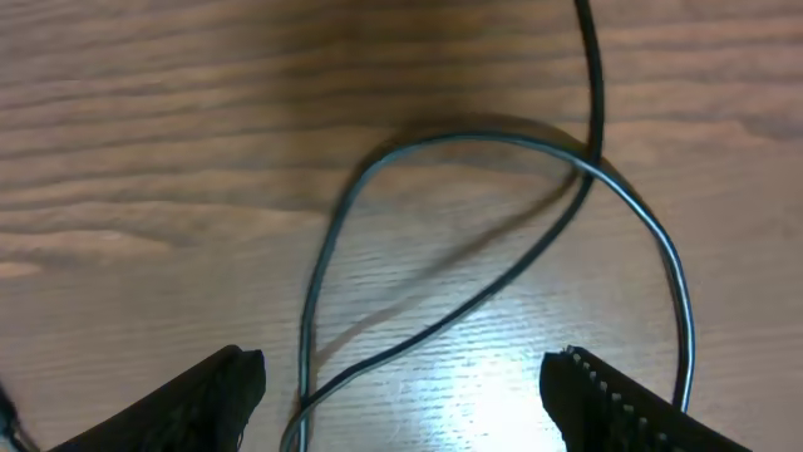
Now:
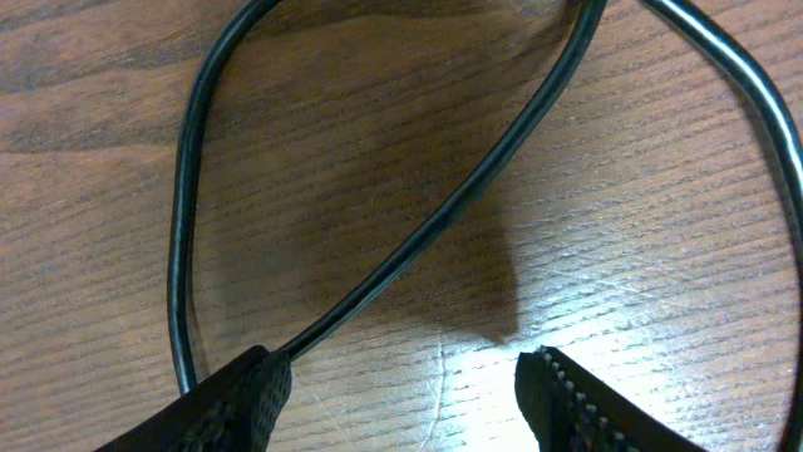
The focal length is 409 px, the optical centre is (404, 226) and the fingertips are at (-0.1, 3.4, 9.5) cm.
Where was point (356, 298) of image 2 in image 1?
[427, 330]
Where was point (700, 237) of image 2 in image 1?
[628, 314]
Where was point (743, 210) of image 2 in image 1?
[652, 303]
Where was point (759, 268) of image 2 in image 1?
[657, 336]
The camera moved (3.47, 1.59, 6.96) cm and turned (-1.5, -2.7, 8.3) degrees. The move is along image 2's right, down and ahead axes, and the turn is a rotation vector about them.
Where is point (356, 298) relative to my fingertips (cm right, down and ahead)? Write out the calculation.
In image 1: (427, 330)
Lens distortion: small
Without the rotation = (427, 330) rotated by (1.5, 2.7, -8.3) degrees = (460, 313)
Disparity in x = 460 - 356 = 104 px
Pixels from centre = 460 - 404 = 56 px
Depth = (focal length * move right - pixels from centre * move ahead) / disparity = (409 * 3.47 - 56 * 6.96) / 104 = (1419.23 - 389.76) / 104 = 1029.47 / 104 = 9.9 cm
Right of the camera = (x - centre x) * depth / focal length = (356 - 404) * 9.9 / 409 = -1.2 cm
Down from the camera = (y - centre y) * depth / focal length = (298 - 226) * 9.9 / 409 = 1.7 cm
Offset = (right, down, depth) - fingertips = (-1.2, 1.7, 9.9) - (-0.1, 3.4, 9.5) = (-1.1, -1.7, 0.4) cm
Between the fingers? maybe
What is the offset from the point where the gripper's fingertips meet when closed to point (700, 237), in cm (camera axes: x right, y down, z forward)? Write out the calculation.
In image 1: (628, 314)
Lens distortion: small
Without the rotation = (628, 314) rotated by (1.5, 2.7, -8.3) degrees = (663, 270)
Disparity in x = 663 - 700 = -37 px
Pixels from centre = 663 - 404 = 259 px
Depth = (focal length * move right - pixels from centre * move ahead) / disparity = (409 * 3.47 - 259 * 6.96) / (-37) = (1419.23 - 1802.64) / (-37) = -383.41 / (-37) = 10.4 cm
Right of the camera = (x - centre x) * depth / focal length = (700 - 404) * 10.4 / 409 = 7.5 cm
Down from the camera = (y - centre y) * depth / focal length = (237 - 226) * 10.4 / 409 = 0.3 cm
Offset = (right, down, depth) - fingertips = (7.5, 0.3, 10.4) - (-0.1, 3.4, 9.5) = (7.6, -3.1, 0.9) cm
Between the fingers? no
